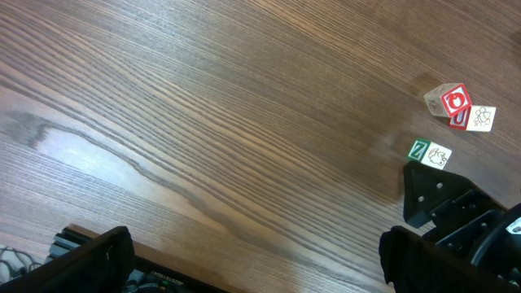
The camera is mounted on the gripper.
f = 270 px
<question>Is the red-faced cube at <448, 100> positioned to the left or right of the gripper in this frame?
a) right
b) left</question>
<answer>a</answer>
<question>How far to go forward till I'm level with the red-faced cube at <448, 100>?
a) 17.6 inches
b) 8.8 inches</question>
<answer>b</answer>
